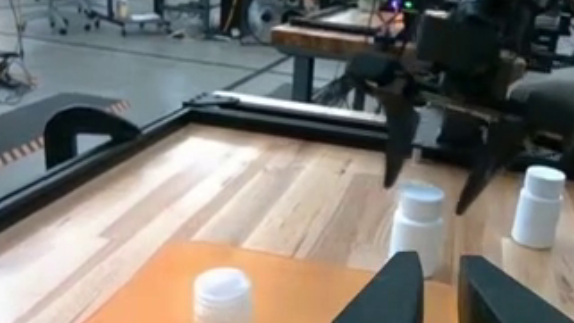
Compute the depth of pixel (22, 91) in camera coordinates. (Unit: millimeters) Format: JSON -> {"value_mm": 3844}
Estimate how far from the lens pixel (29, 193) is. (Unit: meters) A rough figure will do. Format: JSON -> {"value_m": 0.55}
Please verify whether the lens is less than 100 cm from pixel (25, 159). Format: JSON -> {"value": false}
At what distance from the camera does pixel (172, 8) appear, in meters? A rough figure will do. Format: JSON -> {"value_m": 4.92}
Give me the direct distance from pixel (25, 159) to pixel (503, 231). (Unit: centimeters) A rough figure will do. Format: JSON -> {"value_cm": 264}
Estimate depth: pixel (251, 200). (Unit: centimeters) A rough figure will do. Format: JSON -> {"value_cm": 59}
